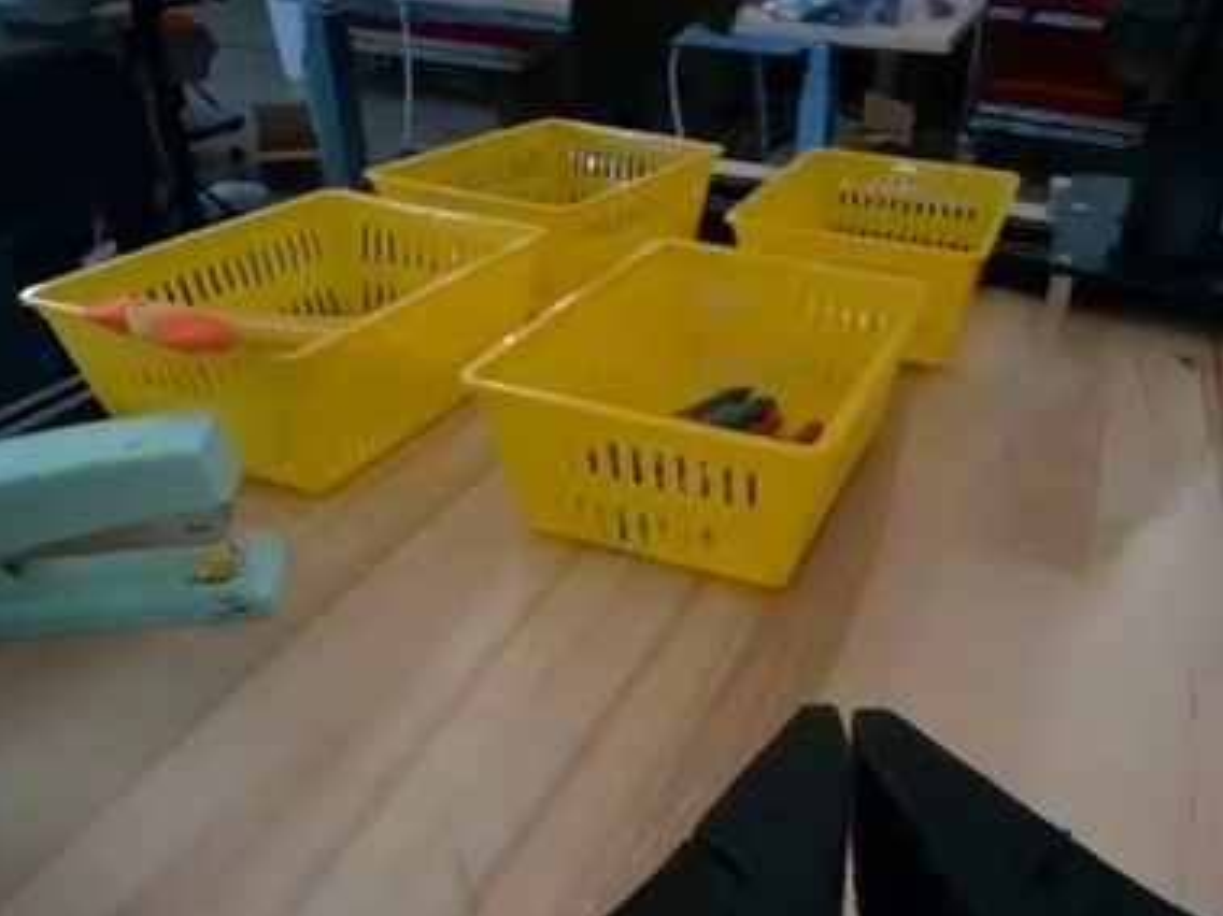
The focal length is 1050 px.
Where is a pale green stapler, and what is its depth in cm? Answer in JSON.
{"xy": [111, 556], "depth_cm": 28.3}
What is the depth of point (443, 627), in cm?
29.8
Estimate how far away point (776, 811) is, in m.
0.08
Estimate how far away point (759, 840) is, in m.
0.07
